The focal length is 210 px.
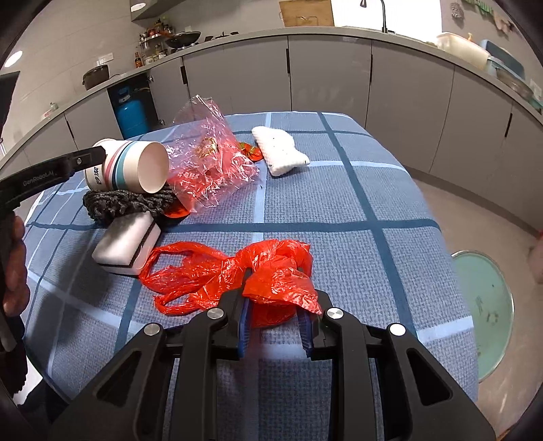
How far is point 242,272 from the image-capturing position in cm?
12.4

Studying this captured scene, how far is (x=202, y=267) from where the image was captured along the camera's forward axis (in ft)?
0.468

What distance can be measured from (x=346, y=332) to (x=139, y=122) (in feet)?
6.759

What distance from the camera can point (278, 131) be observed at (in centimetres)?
28.4

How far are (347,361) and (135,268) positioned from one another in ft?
0.557

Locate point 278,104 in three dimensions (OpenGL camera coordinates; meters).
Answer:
(0.039, 0.691, -1.089)

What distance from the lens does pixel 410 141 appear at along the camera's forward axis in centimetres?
87.2

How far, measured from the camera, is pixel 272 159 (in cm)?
23.7

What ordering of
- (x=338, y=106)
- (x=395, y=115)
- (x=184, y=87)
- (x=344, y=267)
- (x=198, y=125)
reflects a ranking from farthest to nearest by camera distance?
1. (x=184, y=87)
2. (x=338, y=106)
3. (x=395, y=115)
4. (x=198, y=125)
5. (x=344, y=267)

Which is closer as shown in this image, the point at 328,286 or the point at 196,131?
the point at 328,286

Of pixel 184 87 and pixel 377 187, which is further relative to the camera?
pixel 184 87

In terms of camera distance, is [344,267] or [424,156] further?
[424,156]

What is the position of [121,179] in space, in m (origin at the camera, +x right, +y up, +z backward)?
(-0.138, 0.040, -0.153)

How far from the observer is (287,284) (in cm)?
9.1

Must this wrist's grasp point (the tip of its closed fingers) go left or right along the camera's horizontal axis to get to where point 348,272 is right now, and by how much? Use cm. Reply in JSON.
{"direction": "right", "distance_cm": 5.6}

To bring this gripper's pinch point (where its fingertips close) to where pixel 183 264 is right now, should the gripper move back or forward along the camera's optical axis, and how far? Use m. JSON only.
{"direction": "forward", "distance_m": 0.028}

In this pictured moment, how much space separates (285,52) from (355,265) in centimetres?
115.5

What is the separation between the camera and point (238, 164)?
0.711 feet

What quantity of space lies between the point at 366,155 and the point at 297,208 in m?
0.147

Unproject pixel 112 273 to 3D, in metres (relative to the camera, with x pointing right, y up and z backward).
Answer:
(-0.157, -0.050, -0.157)

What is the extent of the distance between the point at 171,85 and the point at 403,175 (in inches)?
68.91

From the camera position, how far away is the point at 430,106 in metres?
0.677

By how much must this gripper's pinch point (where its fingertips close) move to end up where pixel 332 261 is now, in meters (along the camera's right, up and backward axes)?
(0.046, 0.007, -0.026)

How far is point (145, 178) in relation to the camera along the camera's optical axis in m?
0.161

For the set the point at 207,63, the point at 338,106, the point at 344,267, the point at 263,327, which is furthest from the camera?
the point at 207,63

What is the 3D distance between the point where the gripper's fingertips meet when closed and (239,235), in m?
0.066

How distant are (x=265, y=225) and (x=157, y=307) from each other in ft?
0.379
